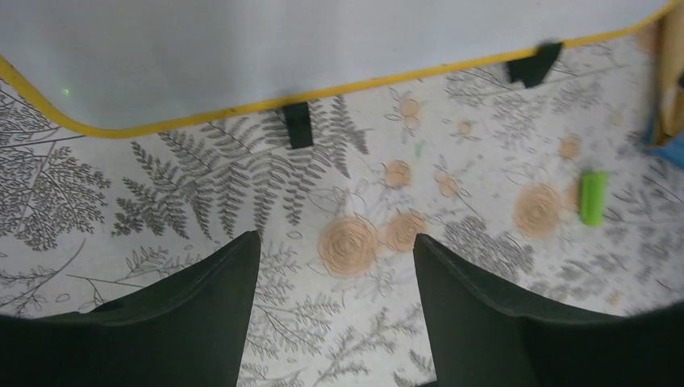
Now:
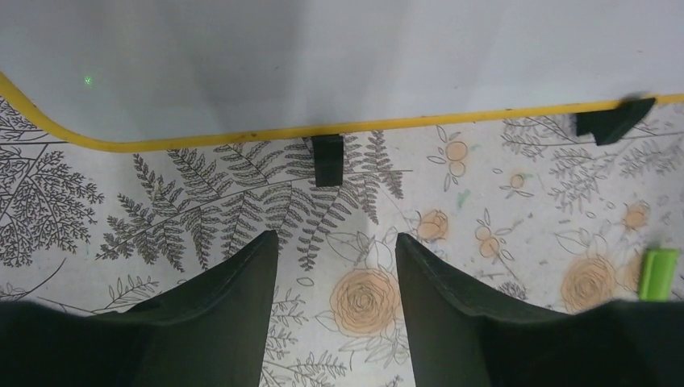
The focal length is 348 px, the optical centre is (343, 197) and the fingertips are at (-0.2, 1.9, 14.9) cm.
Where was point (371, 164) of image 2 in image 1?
[337, 127]
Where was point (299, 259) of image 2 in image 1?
[286, 216]
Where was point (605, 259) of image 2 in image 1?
[548, 186]
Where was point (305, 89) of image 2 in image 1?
[263, 71]
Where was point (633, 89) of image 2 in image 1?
[544, 36]
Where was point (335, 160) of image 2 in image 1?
[305, 128]
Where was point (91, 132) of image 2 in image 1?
[95, 123]
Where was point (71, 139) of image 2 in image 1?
[80, 130]
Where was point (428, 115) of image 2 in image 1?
[377, 77]
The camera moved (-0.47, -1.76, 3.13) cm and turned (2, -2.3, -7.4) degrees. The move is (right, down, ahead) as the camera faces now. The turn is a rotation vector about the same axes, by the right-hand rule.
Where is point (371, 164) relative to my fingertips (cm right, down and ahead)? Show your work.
Same point in image 1: (337, 127)
Lens distortion: small
Corrected for the turn = (337, 127) rotated by (-2, 2.3, 7.4) degrees = (359, 140)
Disparity in y = 140 - 164 = -24 px
Pixels from centre = 140 - 197 = -57 px
Depth = (focal length · move down - pixels from centre · move ahead) / disparity = (348 · (-1.76) - (-57) · 3.13) / (-24) = (-612.48 - (-178.41)) / (-24) = -434.07 / (-24) = 18.1 cm
Right of the camera = (x - centre x) · depth / focal length = (371 - 343) · 18.1 / 348 = 1.5 cm
Down from the camera = (y - centre y) · depth / focal length = (164 - 197) · 18.1 / 348 = -1.7 cm
From the fingertips = (right, down, depth) - fingertips = (1.5, -1.7, 18.1) - (-0.2, 1.9, 14.9) = (1.7, -3.6, 3.2) cm
If I closed now, would that point be between the fingertips? no
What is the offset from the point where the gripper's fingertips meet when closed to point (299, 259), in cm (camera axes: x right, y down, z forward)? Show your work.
Same point in image 1: (286, 216)
Lens distortion: small
Corrected for the turn = (286, 216) rotated by (-2, 2.3, 7.4) degrees = (297, 221)
Disparity in y = 221 - 259 = -38 px
Pixels from centre = 221 - 197 = 24 px
Depth = (focal length · move down - pixels from centre · move ahead) / disparity = (348 · (-1.76) - 24 · 3.13) / (-38) = (-612.48 - 75.12) / (-38) = -687.6 / (-38) = 18.1 cm
Right of the camera = (x - centre x) · depth / focal length = (299 - 343) · 18.1 / 348 = -2.3 cm
Down from the camera = (y - centre y) · depth / focal length = (259 - 197) · 18.1 / 348 = 3.2 cm
From the fingertips = (right, down, depth) - fingertips = (-2.3, 3.2, 18.1) - (-0.2, 1.9, 14.9) = (-2.1, 1.3, 3.2) cm
If I closed now, would that point be between the fingertips? no
